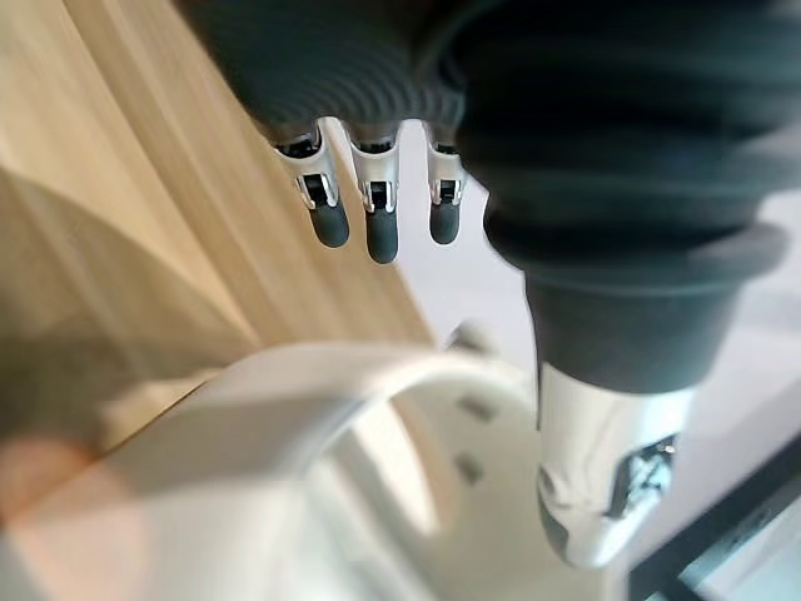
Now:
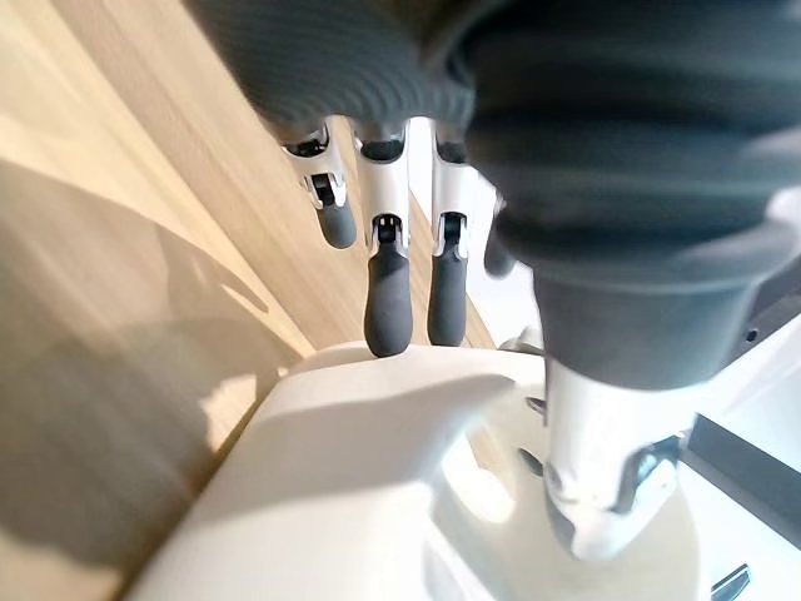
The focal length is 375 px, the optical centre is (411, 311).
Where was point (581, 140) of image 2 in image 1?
on the gripper
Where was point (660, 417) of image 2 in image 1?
on the gripper
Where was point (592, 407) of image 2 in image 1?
on the gripper
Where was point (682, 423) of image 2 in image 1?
on the gripper
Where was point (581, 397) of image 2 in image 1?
on the gripper
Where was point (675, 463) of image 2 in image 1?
on the gripper
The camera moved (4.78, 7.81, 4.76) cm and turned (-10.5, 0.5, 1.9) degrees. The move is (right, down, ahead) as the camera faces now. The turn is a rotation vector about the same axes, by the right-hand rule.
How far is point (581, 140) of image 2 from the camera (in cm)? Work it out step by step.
Same point in image 1: it moves with the camera, so can't triangulate
Depth ≈ 4.7 cm
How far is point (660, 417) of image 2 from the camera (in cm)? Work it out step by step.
Same point in image 1: it moves with the camera, so can't triangulate
Depth ≈ 6.3 cm
